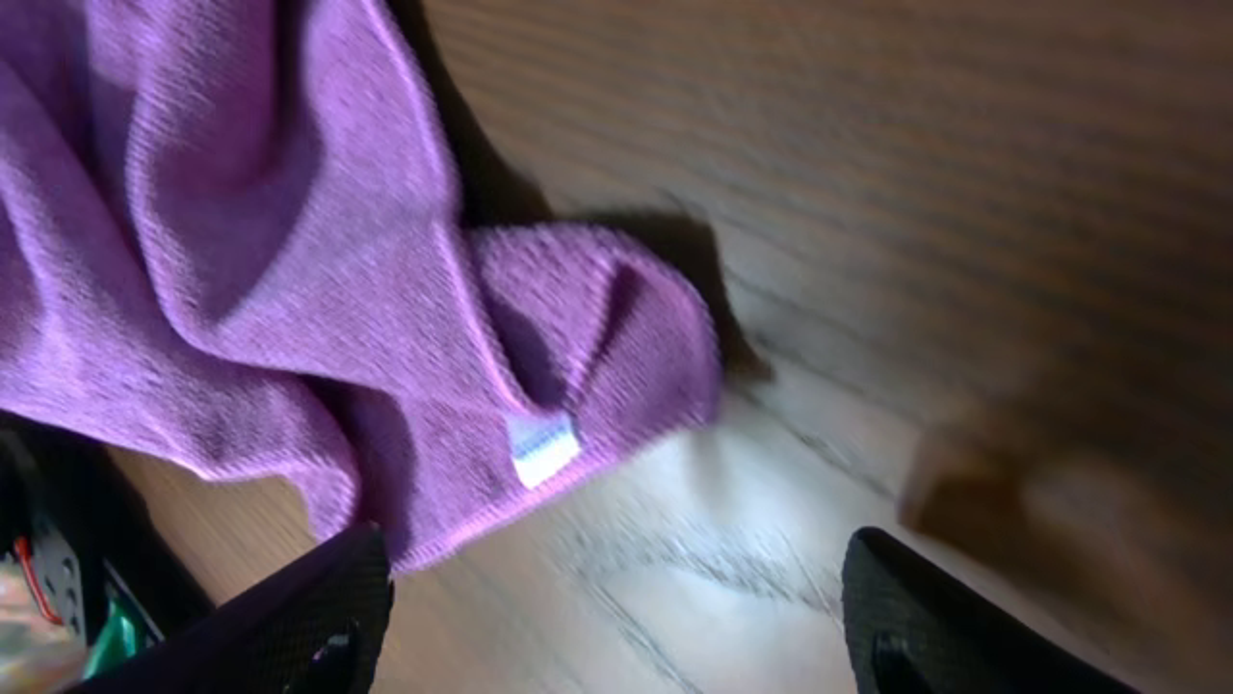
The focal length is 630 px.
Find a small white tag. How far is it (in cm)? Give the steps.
Location: (546, 446)
Opposite edges: (541, 418), (549, 477)
Size in pixels = √((549 − 541)² + (477 − 418)²) = 60 px
Actual size ≈ 1.3 cm
Depth = focal length × actual size / size in pixels = 630 × 1.3 / 60 = 13.7 cm
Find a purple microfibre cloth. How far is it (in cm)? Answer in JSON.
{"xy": [266, 326], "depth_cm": 15.0}
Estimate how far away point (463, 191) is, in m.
0.143
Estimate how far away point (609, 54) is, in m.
0.117
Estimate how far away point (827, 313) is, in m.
0.103
